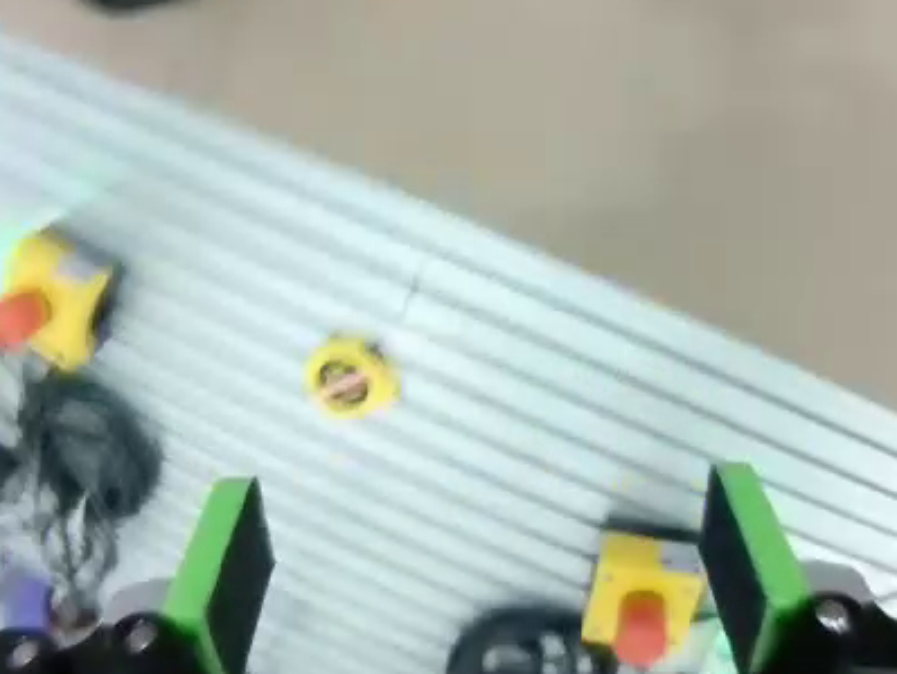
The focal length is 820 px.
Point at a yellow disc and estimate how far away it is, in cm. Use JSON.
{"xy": [348, 375], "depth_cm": 56.2}
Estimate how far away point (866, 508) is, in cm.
53.4
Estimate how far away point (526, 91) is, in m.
0.360
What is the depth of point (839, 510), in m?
0.540
